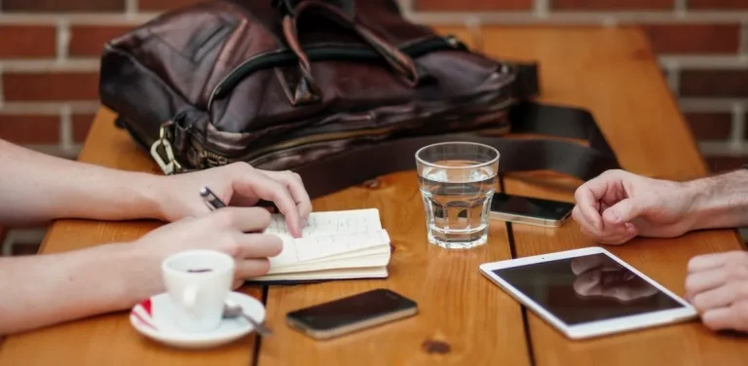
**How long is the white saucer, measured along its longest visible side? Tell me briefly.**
My estimate is 0.4 feet.

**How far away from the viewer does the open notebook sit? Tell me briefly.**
5.2 feet or so.

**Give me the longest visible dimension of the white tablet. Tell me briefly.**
Maybe 0.6 feet.

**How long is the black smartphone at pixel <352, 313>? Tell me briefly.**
close to 0.4 feet

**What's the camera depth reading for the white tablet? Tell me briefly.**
I'd estimate 5.0 feet.

